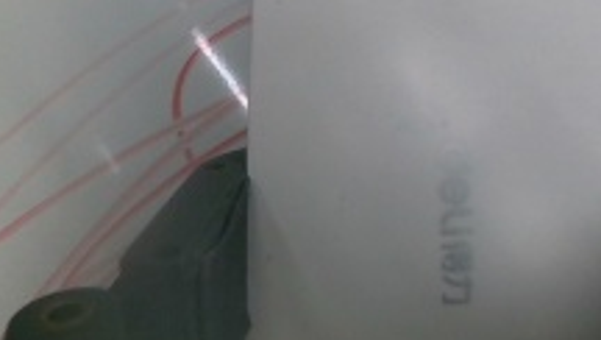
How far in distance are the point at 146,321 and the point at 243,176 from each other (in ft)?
0.083

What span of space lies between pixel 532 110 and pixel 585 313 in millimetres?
29

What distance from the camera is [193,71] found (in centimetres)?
12.3

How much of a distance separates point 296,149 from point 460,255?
2.7 cm

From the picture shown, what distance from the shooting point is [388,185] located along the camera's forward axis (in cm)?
8.3

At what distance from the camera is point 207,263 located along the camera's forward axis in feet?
0.238

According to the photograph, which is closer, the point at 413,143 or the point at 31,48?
the point at 413,143

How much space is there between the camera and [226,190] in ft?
0.281

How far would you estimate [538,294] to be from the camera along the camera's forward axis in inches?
3.10

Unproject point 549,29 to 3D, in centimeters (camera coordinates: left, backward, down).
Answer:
(-3.6, -8.3, -2.0)

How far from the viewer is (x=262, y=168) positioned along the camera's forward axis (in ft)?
0.289

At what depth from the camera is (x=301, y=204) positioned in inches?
3.38

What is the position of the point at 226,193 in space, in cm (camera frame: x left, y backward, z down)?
(1.0, -8.5, 0.3)

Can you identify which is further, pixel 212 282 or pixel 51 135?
pixel 51 135

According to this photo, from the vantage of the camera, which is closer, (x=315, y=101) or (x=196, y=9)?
(x=315, y=101)

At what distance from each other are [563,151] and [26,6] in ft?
0.358

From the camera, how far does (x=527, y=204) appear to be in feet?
0.262
